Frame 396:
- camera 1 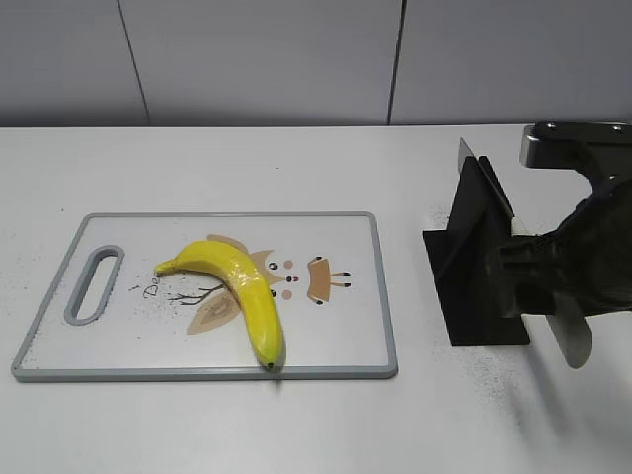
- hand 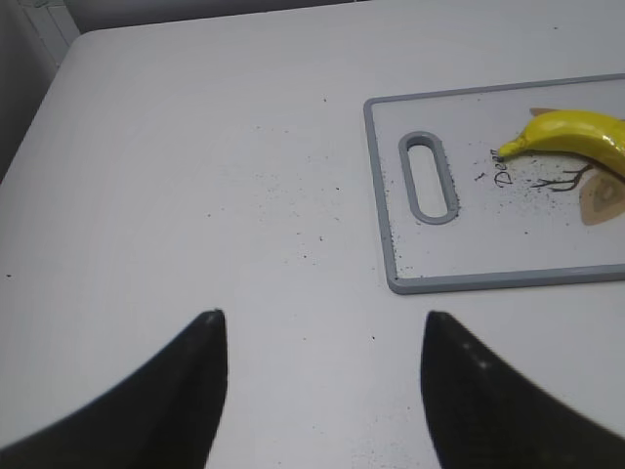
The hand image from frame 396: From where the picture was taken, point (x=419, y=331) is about 34.5 cm away.
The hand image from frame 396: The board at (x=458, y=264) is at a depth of 37.1 cm.
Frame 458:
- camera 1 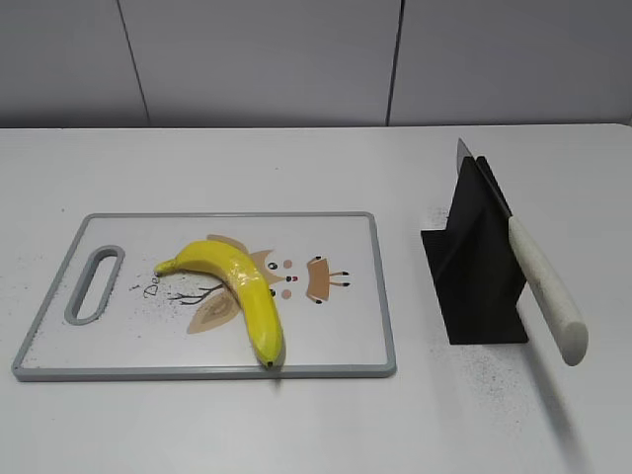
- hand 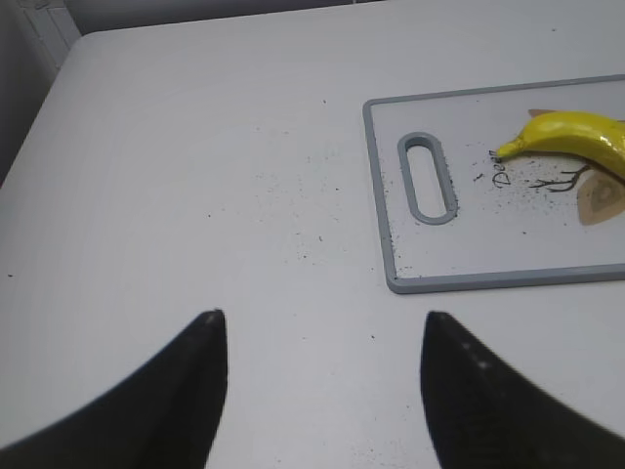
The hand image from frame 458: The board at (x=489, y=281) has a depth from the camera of 36.0 cm.
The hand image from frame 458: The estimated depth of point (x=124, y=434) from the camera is 7.5 cm.
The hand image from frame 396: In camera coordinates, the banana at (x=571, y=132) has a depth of 41.0 cm.
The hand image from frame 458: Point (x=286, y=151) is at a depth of 47.3 cm.
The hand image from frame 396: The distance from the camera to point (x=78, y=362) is 35.4 cm.
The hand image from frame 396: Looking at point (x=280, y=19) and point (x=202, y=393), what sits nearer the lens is point (x=202, y=393).
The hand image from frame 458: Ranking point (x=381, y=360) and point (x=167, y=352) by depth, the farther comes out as point (x=381, y=360).
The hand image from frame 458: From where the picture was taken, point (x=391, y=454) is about 30.0 cm away.
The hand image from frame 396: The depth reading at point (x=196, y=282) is 38.7 cm.
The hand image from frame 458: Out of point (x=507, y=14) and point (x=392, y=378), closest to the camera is point (x=392, y=378).
